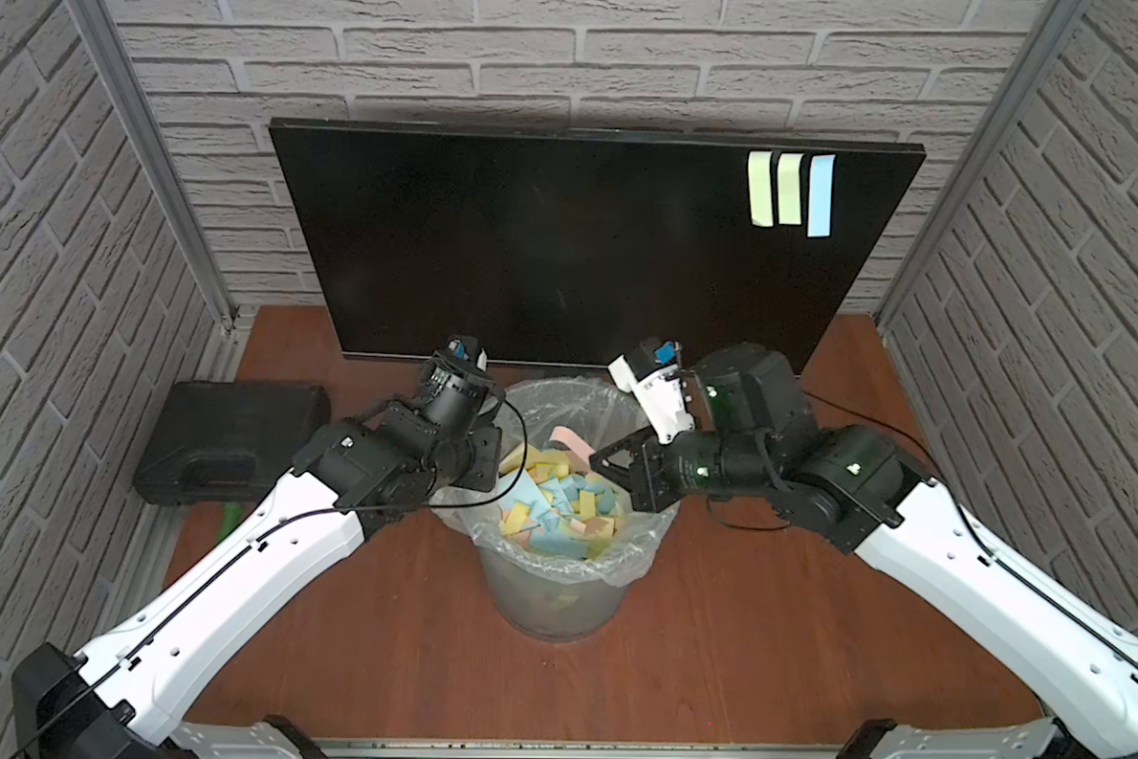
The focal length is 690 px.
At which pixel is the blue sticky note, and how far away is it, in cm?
(821, 166), 64.6 cm
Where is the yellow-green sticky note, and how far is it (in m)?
(789, 165), 0.651 m
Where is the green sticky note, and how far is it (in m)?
(759, 162), 0.649 m
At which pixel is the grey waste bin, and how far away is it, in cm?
(536, 604), 77.0 cm
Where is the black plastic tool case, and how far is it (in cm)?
(200, 450), 95.9 cm
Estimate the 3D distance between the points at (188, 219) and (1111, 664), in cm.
118.1
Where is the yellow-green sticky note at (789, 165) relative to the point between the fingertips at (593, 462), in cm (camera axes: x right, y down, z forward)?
17.9, -28.6, -5.0
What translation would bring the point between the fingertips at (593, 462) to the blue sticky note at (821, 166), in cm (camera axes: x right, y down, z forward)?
20.7, -28.3, -5.6
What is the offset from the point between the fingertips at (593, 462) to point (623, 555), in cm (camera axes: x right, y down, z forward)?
2.3, 8.3, -4.5
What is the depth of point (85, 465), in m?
0.87
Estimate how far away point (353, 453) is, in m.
0.51
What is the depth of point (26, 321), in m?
0.76
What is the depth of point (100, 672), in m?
0.41
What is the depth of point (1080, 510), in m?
0.83
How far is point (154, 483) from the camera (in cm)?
94.7
